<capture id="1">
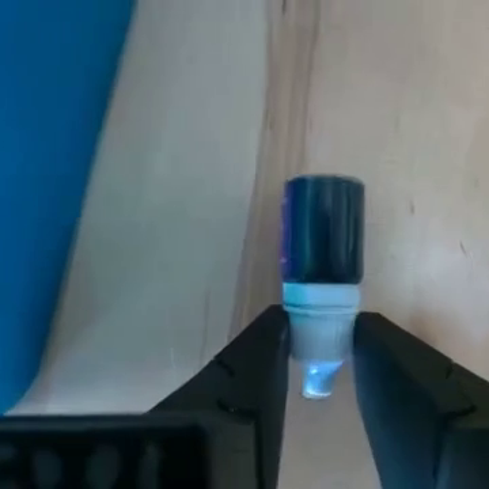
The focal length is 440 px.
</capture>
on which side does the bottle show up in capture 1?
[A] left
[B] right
B

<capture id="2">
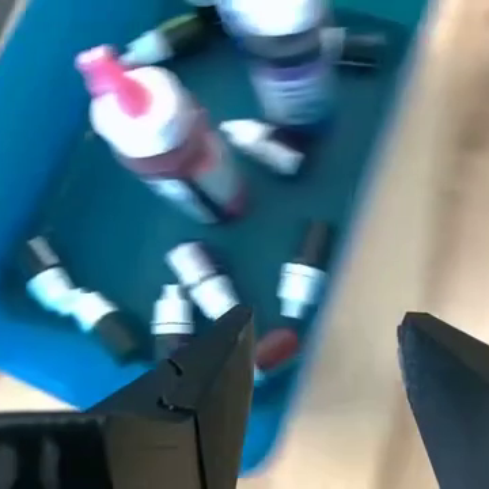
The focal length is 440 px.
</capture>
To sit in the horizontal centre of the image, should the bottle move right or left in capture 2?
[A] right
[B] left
A

